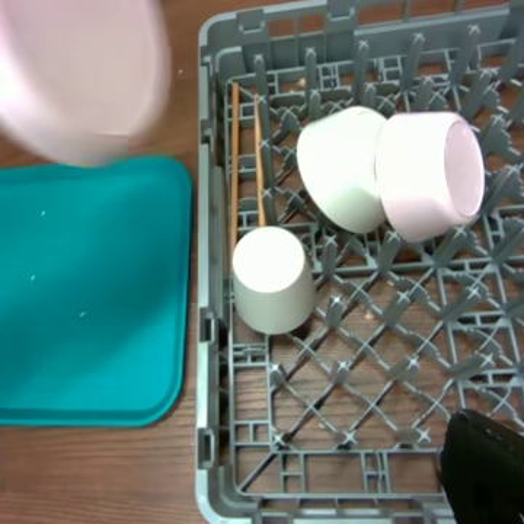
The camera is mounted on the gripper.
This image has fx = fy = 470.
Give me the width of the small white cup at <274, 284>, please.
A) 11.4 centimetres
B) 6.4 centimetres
B)
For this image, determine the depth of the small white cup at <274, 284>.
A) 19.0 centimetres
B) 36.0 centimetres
B)
